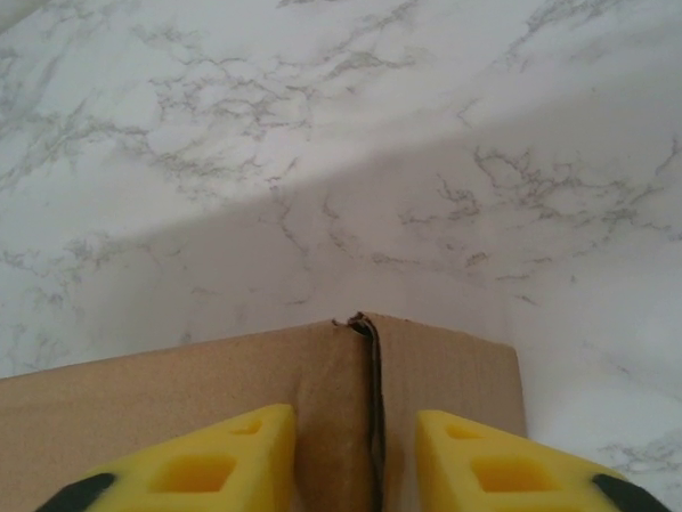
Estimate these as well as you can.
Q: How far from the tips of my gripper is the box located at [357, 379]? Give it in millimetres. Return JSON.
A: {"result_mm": 11}
